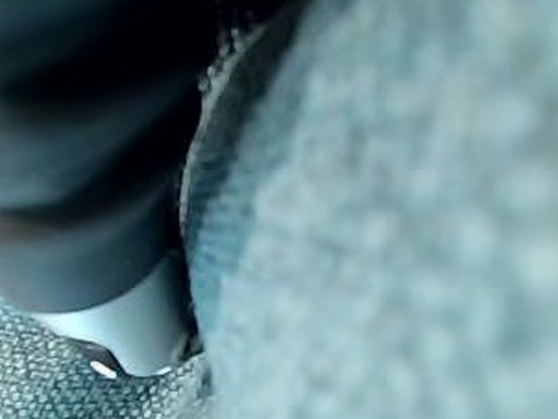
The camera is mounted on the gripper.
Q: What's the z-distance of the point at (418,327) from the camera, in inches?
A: 2.4 inches.
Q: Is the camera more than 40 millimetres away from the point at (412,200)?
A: Yes.
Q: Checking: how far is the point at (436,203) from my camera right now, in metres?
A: 0.060 metres.
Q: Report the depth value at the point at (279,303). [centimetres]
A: 8.0 centimetres.
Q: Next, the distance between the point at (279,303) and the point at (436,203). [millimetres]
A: 29 millimetres.
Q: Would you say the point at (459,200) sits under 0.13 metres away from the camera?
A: Yes.
